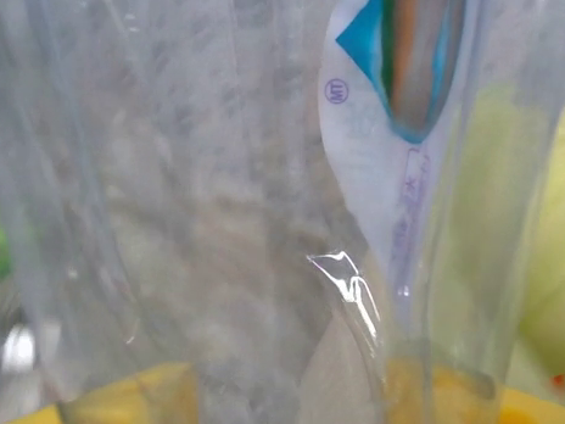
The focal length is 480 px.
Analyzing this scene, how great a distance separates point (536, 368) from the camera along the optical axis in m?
0.422

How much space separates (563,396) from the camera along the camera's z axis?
0.355 m

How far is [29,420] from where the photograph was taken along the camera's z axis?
0.069 metres

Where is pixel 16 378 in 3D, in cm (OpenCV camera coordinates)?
(-22.0, 13.8, 39.5)

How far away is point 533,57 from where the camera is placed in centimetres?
38.2

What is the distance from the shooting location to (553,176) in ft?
1.174

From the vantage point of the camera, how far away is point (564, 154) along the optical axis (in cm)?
34.4

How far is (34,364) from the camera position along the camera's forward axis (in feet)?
1.330

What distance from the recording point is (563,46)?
1.218 ft

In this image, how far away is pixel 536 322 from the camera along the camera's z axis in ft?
1.364

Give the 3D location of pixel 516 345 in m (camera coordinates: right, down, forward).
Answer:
(0.214, 0.122, 0.431)

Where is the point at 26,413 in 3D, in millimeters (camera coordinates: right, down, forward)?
(-204, 160, 379)
